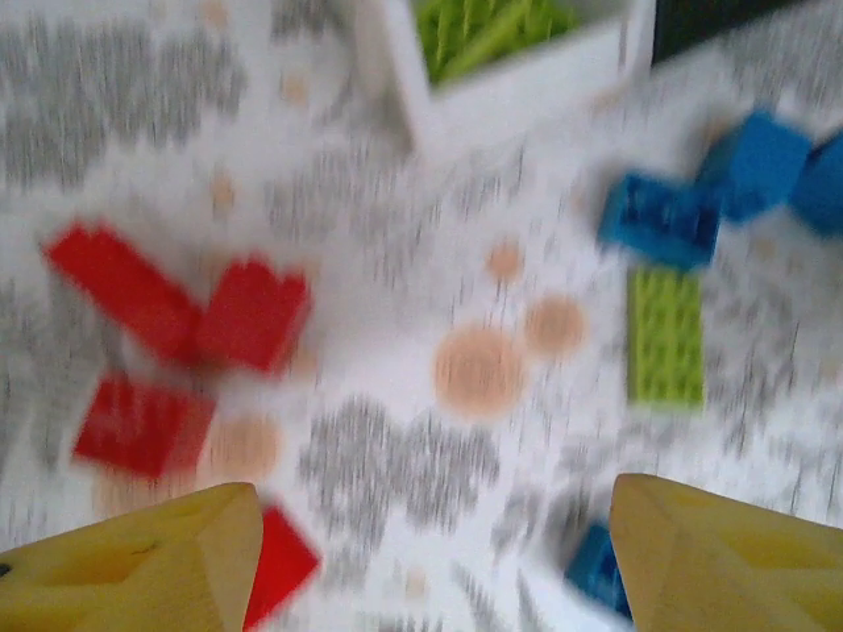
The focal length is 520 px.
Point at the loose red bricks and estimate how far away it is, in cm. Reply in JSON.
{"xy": [170, 316], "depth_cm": 19.2}
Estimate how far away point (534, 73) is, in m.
0.217
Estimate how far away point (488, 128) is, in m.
0.220
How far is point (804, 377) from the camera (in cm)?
24.7
